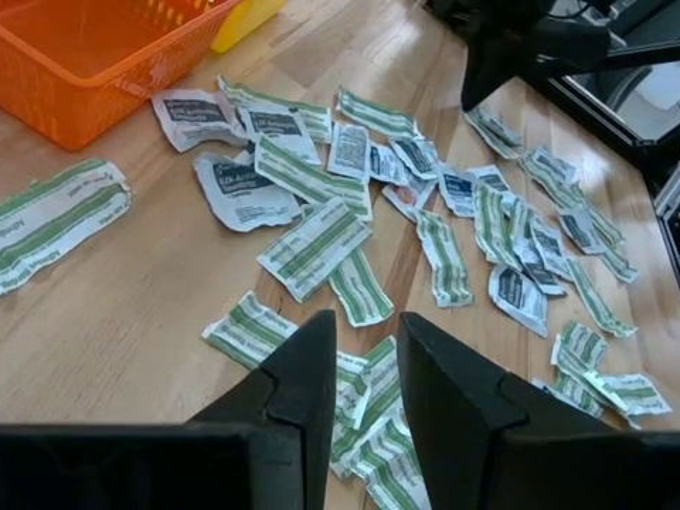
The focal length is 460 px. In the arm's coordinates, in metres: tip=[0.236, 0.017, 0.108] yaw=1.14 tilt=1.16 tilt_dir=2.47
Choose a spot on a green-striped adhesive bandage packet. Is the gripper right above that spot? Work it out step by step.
Green-striped adhesive bandage packet: at (14, 240)
Going straight down, the gripper lands at: (214, 474)
Offset right in the picture ≈ -0.105 m
Offset up in the picture ≈ 0.080 m
Picture right, in the arm's axes = (cos(yaw), sin(yaw)) = (cos(1.14), sin(1.14)) = (0.418, 0.909)
Picture up, in the arm's axes = (-sin(yaw), cos(yaw)) = (-0.909, 0.418)
Move = offset right · picture right + offset up · picture up = -0.105 · (0.418, 0.909) + 0.080 · (-0.909, 0.418) = (-0.117, -0.062) m
Goal = tip + move = (0.236, 0.017) + (-0.117, -0.062) = (0.119, -0.045) m
Length of the move = √((-0.117)² + (-0.062)²) = 0.132 m
Lined up (within 0.02 m)? 0.132 ≥ 0.02, so no
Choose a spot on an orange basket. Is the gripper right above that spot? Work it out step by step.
Orange basket: at (121, 43)
Going straight down, the gripper lands at: (214, 474)
Offset right in the picture ≈ -0.111 m
Offset up in the picture ≈ 0.243 m
Picture right, in the arm's axes = (cos(yaw), sin(yaw)) = (cos(1.14), sin(1.14)) = (0.418, 0.909)
Picture up, in the arm's axes = (-sin(yaw), cos(yaw)) = (-0.909, 0.418)
Move = offset right · picture right + offset up · picture up = -0.111 · (0.418, 0.909) + 0.243 · (-0.909, 0.418) = (-0.267, 0.001) m
Goal = tip + move = (0.236, 0.017) + (-0.267, 0.001) = (-0.031, 0.018) m
Length of the move = √((-0.267)² + 0.001²) = 0.267 m
Lined up (within 0.02 m)? 0.267 ≥ 0.02, so no
